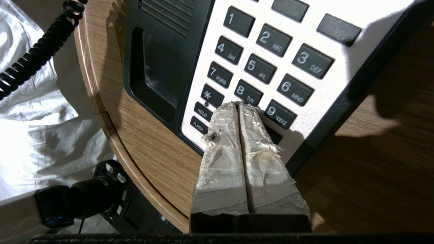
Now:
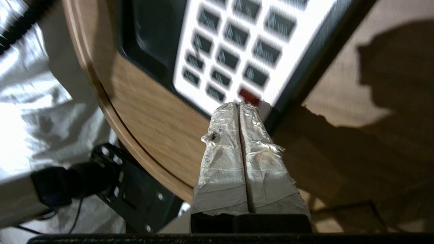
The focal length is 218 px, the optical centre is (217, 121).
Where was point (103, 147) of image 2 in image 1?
[107, 164]
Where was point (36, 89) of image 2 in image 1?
[44, 107]
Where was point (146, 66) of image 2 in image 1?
[154, 108]
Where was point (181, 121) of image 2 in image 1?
[188, 158]
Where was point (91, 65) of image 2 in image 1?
[98, 94]
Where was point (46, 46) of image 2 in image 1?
[55, 65]
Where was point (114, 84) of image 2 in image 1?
[121, 115]
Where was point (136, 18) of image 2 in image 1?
[145, 59]
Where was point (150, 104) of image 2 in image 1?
[156, 139]
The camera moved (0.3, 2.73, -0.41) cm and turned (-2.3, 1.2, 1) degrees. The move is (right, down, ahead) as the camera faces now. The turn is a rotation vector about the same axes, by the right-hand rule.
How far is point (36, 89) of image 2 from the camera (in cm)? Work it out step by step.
Same point in image 1: (44, 107)
Lens distortion: small
Corrected for the turn = (44, 107) rotated by (2.3, -1.2, -1) degrees = (36, 101)
Disparity in y = 101 - 89 = 12 px
Pixels from centre = 101 - 121 = -20 px
Depth = (focal length * move down - pixels from centre * move ahead) / disparity = (218 * 2.73 - (-20) * (-0.41)) / 12 = (595.14 - 8.2) / 12 = 586.94 / 12 = 48.9 cm
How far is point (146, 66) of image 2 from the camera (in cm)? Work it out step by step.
Same point in image 1: (154, 108)
Lens distortion: small
Corrected for the turn = (154, 108) rotated by (2.3, -1.2, -1) degrees = (149, 100)
Disparity in y = 100 - 66 = 34 px
Pixels from centre = 100 - 121 = -21 px
Depth = (focal length * move down - pixels from centre * move ahead) / disparity = (218 * 2.73 - (-21) * (-0.41)) / 34 = (595.14 - 8.61) / 34 = 586.53 / 34 = 17.3 cm
